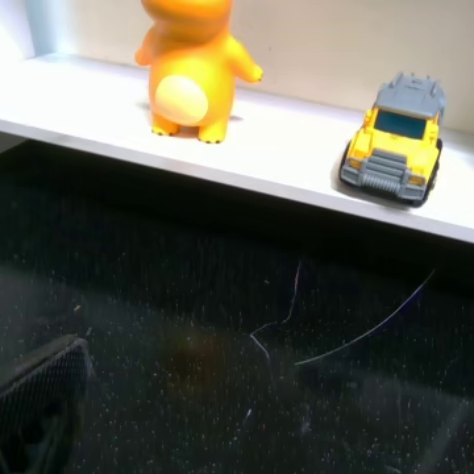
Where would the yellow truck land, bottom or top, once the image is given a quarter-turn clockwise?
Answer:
bottom
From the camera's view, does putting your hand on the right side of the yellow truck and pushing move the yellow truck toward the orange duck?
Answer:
yes
